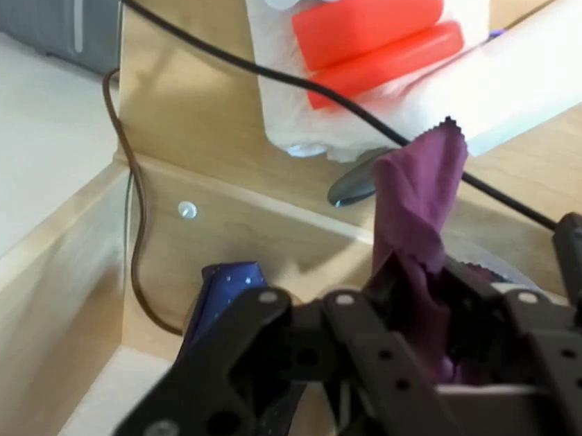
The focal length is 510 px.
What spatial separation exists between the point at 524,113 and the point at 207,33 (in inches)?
9.70

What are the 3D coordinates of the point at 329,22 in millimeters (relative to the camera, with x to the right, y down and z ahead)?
(28, -140, 368)

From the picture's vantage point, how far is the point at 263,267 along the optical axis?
50.7 cm

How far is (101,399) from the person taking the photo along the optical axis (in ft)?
1.84

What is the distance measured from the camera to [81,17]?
3.366ft

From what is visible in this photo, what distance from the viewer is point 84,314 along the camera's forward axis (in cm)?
48.7

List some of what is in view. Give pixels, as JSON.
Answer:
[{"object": "cloth", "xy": [417, 194]}]

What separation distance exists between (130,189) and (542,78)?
1.177 feet

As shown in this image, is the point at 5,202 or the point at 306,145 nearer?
the point at 306,145

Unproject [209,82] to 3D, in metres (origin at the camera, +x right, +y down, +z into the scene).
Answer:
(-0.067, -0.113, 0.432)

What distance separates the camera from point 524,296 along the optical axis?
127mm

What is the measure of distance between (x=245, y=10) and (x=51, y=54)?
0.91 m

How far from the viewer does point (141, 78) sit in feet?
1.46

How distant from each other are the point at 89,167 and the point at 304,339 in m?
0.92

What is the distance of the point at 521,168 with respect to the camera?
1.336 ft

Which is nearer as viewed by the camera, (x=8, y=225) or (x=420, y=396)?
(x=420, y=396)

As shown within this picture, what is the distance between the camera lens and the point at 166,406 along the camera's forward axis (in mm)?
91

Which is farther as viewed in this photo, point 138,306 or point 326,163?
point 138,306
